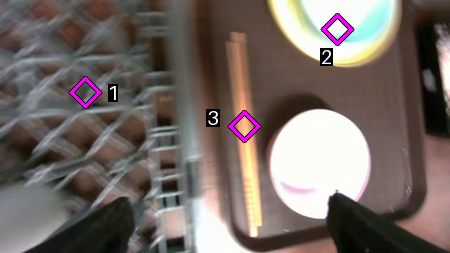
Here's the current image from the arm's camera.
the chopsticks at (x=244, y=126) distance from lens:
11.0 inches
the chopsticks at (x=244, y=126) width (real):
1.0 inches
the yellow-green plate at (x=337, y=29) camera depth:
12.1 inches
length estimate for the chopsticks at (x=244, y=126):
10.1 inches
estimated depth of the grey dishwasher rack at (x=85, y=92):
9.4 inches
